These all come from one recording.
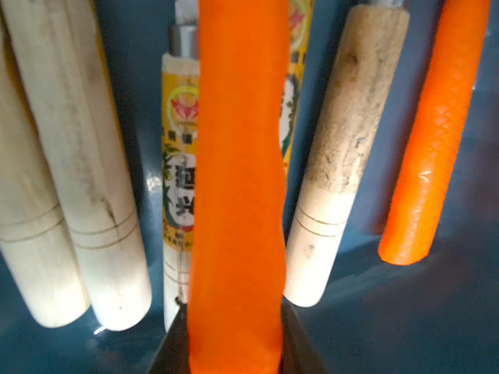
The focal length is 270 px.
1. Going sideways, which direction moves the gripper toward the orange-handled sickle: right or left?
right
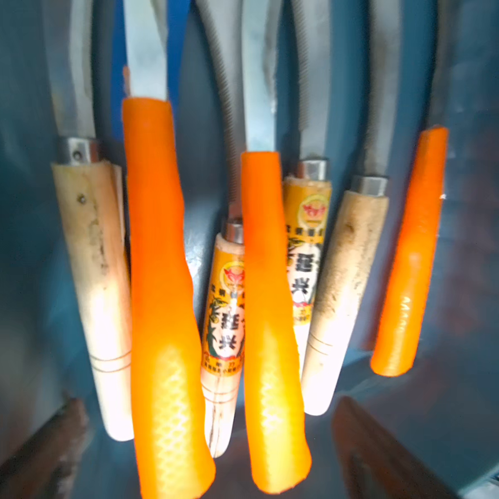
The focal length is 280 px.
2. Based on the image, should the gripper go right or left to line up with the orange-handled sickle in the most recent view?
left
